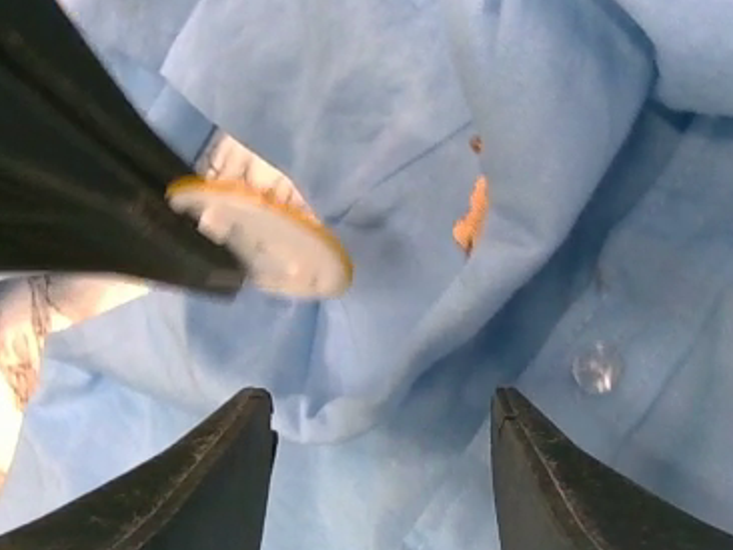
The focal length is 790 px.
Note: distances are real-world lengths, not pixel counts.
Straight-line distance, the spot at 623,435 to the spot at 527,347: 1.3 in.
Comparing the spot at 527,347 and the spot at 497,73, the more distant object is the spot at 527,347.
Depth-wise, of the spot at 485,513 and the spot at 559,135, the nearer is the spot at 559,135.
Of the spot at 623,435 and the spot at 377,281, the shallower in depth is the spot at 623,435.
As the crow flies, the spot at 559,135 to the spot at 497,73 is 0.6 in.
